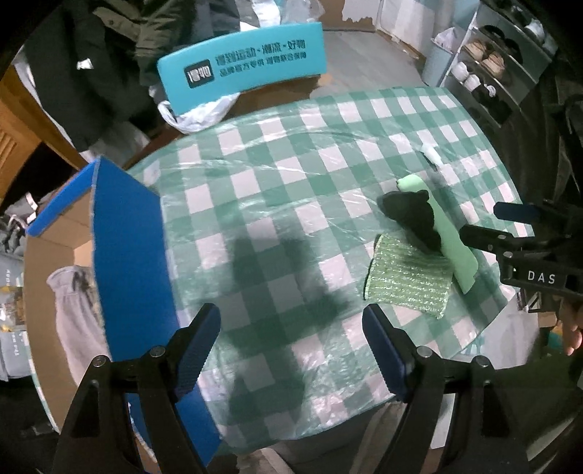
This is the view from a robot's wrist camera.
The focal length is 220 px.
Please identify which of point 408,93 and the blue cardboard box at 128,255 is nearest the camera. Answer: The blue cardboard box at 128,255.
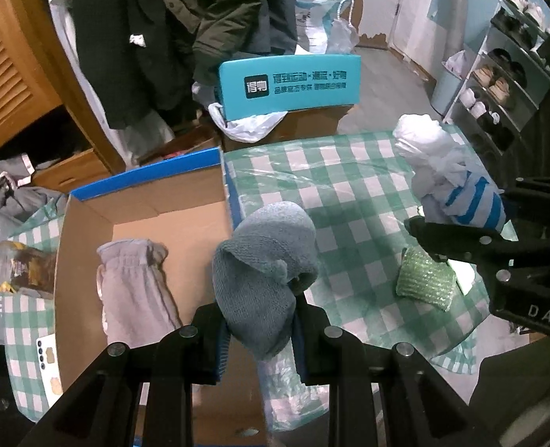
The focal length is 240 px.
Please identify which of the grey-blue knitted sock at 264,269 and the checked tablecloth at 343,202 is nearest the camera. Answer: The grey-blue knitted sock.
